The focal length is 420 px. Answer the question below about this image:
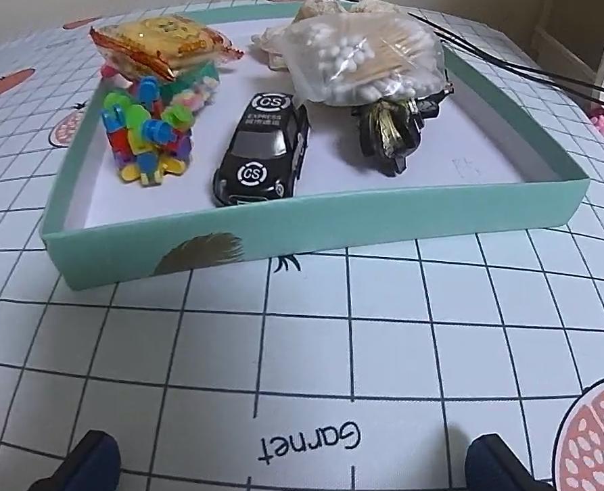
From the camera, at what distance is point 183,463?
102 mm

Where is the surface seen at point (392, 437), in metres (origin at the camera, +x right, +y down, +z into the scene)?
(0.027, 0.055, 0.109)

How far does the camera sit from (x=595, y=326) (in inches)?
5.48

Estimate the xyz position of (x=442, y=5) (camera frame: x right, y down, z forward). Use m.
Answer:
(0.199, -0.353, 0.502)

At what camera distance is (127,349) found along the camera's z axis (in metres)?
0.127

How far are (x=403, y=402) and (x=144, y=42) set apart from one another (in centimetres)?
20.0

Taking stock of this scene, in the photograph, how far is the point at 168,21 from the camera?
210 mm

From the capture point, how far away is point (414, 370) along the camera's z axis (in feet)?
0.412

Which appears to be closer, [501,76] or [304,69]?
[304,69]

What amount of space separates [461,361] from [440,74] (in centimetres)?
13.8

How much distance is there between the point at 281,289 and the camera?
0.147m

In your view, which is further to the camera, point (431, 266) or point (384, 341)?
point (431, 266)

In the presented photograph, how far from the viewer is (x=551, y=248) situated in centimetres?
16.9

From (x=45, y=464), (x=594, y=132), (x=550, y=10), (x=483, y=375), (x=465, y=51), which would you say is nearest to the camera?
(x=45, y=464)

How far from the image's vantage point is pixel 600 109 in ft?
0.937

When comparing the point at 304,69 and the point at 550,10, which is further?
the point at 550,10

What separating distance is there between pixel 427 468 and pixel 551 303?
89mm

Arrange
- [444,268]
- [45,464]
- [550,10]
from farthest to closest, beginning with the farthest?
1. [550,10]
2. [444,268]
3. [45,464]

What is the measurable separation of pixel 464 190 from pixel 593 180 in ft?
0.471

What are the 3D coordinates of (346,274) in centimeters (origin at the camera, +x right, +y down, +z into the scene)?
(1.6, 1.1, 15.2)

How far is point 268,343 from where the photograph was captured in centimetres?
13.1

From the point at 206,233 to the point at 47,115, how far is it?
0.219m
